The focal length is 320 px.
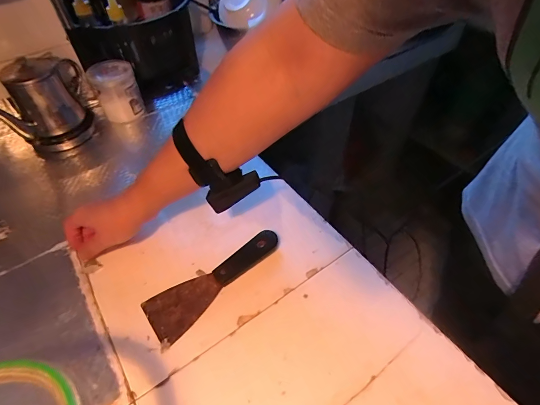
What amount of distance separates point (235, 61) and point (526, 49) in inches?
8.90

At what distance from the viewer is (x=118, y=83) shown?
0.619 metres

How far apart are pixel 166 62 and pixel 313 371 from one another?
2.347 ft

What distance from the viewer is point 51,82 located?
0.557 metres

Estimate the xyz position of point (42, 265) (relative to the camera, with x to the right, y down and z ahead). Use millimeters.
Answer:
(-324, 89, 462)

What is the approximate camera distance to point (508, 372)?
16.36 inches

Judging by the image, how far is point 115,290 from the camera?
0.433m

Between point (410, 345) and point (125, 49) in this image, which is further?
point (125, 49)

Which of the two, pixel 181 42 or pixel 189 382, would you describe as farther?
pixel 181 42

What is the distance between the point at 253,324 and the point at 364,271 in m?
0.167

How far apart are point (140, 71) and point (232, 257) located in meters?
0.523

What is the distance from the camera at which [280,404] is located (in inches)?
13.72

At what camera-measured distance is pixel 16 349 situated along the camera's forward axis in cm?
37.9

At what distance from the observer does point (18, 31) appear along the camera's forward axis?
619mm

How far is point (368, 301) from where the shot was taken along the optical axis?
420 millimetres

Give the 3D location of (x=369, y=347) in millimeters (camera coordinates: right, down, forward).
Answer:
(119, 172, 385)

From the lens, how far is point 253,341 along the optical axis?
15.40 inches

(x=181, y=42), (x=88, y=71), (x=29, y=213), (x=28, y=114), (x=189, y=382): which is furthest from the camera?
(x=181, y=42)

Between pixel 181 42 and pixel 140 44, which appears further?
pixel 181 42

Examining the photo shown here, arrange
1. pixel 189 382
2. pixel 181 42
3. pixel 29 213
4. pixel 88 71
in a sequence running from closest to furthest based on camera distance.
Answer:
pixel 189 382, pixel 29 213, pixel 88 71, pixel 181 42

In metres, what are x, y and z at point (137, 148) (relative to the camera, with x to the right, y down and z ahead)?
(-0.255, -0.104, 0.623)

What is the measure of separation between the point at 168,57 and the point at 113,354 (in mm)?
642

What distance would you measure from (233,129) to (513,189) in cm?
36.9
